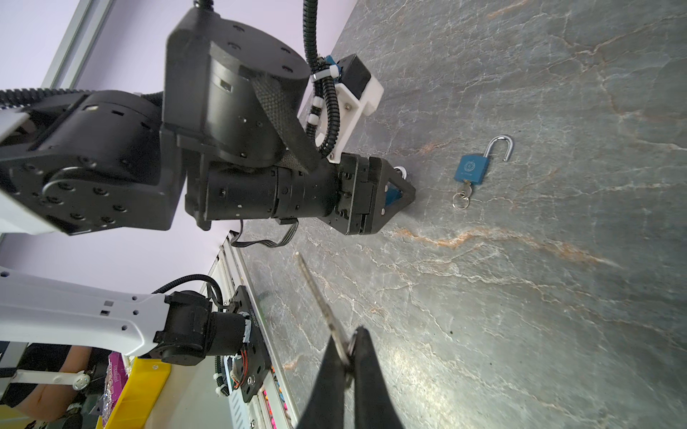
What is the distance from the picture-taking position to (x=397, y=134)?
336 millimetres

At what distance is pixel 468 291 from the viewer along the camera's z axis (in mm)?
209

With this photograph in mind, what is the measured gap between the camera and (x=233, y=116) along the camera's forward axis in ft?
0.421

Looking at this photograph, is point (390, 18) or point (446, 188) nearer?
point (446, 188)

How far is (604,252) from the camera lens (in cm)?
16.0

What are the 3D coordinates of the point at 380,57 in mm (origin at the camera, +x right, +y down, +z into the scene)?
(59, -251, 432)

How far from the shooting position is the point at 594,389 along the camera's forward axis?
0.144 meters

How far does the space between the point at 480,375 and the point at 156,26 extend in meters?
0.713

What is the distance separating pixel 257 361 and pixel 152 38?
59.4 cm

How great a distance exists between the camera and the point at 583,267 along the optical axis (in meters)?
0.165

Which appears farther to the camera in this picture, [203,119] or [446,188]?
[446,188]

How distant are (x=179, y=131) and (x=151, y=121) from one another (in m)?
0.040

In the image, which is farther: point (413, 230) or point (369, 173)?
point (413, 230)

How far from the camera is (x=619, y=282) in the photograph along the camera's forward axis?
15.1cm

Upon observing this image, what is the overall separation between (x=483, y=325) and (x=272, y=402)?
0.307 m

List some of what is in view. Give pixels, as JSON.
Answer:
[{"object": "key", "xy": [322, 308]}]

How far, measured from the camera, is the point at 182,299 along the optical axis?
35.8cm

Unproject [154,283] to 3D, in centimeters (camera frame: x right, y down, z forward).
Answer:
(-51.0, 19.1, 63.7)
